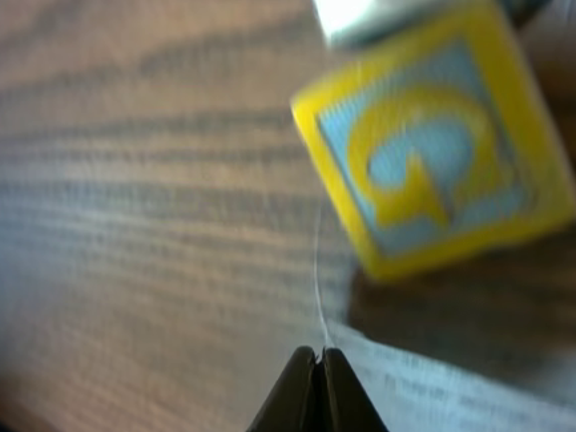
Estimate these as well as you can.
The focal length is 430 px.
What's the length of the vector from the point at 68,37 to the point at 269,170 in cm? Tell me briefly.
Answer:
Around 7.3 cm.
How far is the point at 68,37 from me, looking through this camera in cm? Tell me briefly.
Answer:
Approximately 12.6 cm.
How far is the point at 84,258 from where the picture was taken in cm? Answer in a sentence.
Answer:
That's 15.3 cm.
